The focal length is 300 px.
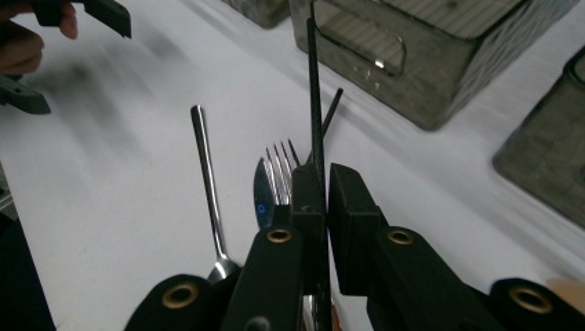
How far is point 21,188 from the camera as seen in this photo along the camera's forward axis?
0.24 metres

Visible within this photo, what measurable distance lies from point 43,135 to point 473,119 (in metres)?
0.36

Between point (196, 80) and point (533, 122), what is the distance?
0.824ft

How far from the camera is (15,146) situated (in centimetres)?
27.0

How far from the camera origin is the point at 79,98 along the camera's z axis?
292 millimetres

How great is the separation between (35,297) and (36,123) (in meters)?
0.16

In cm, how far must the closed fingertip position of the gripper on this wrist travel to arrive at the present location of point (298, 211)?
3.9

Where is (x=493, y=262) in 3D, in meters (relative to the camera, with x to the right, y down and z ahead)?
(0.110, 0.053, 0.163)

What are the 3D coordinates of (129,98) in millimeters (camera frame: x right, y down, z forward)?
(-153, -63, 280)

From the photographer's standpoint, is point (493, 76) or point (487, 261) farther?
point (493, 76)

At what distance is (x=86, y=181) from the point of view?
23.8cm

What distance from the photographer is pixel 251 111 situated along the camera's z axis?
247mm

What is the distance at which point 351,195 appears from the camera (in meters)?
0.08

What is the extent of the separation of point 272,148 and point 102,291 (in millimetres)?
146

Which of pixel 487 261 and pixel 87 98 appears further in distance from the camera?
pixel 87 98

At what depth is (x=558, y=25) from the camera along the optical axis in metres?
0.24

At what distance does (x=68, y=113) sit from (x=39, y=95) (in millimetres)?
104

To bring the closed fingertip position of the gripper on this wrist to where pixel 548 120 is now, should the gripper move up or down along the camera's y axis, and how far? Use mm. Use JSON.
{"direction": "up", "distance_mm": 28}

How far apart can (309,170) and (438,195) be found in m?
0.12

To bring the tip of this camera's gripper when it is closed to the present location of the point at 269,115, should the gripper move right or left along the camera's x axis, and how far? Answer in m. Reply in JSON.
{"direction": "left", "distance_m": 0.027}

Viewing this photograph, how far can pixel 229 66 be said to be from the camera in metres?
0.28

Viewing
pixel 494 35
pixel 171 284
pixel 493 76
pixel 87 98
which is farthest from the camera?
pixel 87 98

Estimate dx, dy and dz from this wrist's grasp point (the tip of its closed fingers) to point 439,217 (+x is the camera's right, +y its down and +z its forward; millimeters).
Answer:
(80, 25, 68)

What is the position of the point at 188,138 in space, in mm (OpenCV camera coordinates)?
(-84, -22, 243)

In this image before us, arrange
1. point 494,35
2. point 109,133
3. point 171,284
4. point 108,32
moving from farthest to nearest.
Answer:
point 108,32 → point 109,133 → point 494,35 → point 171,284

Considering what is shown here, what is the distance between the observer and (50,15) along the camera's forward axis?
0.786 feet

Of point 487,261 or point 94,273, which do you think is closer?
point 487,261
